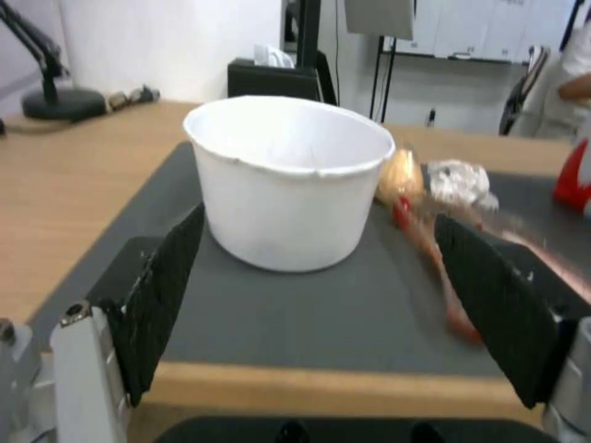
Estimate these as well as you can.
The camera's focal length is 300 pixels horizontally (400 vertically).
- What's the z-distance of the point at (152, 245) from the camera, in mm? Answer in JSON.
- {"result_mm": 93}
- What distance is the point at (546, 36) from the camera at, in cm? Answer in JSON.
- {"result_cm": 275.6}
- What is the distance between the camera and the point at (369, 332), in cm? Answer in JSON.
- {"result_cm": 25.4}
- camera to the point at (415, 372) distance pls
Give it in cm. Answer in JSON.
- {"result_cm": 22.9}
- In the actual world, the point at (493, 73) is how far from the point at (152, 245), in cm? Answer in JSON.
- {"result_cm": 361.4}
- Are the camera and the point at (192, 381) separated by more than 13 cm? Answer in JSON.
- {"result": true}
